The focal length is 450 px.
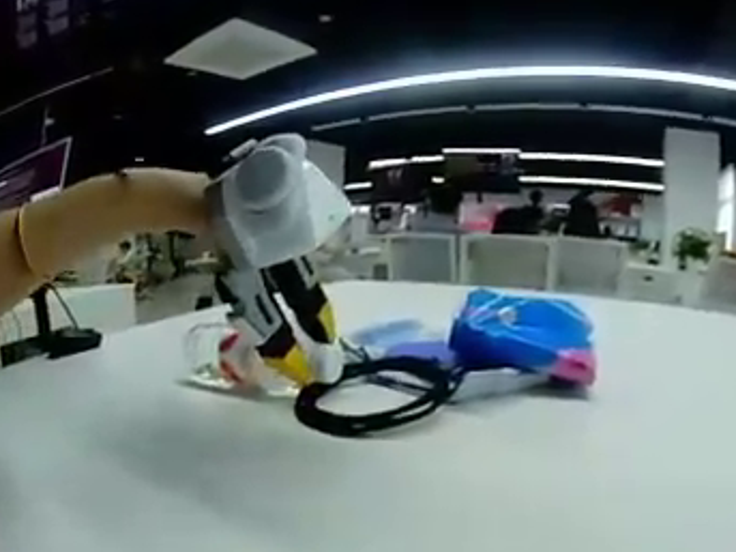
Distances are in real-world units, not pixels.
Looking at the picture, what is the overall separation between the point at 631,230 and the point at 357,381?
5.863m

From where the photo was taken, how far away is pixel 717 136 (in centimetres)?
457.9

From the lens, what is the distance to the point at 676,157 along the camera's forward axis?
4844 millimetres

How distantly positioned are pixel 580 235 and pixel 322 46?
293.1cm

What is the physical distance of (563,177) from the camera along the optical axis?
217.13 inches

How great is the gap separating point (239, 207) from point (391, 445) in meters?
0.181

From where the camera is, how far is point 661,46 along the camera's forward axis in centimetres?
310.9

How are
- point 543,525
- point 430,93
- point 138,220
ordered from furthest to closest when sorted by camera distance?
point 430,93 → point 138,220 → point 543,525

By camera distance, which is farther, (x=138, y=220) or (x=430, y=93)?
(x=430, y=93)

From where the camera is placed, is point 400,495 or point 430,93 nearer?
point 400,495

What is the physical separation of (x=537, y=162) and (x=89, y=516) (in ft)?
20.137

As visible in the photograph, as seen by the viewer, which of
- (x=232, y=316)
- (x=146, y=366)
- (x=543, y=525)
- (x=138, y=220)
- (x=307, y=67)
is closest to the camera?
(x=543, y=525)

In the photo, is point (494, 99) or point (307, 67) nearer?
point (307, 67)

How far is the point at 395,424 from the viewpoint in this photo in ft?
0.986

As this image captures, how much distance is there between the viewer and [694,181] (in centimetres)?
475.2

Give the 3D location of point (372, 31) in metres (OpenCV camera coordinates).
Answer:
(-0.047, -2.242, 3.718)

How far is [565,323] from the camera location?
0.384m

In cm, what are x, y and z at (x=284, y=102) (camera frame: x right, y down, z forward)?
(-102.1, -207.7, 506.1)

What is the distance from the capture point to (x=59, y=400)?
40.0 centimetres

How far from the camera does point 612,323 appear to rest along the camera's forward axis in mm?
707

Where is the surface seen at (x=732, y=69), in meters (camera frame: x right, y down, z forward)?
(3.244, -2.263, 3.004)

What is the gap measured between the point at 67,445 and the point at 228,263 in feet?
0.658

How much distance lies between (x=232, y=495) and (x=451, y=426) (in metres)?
0.163
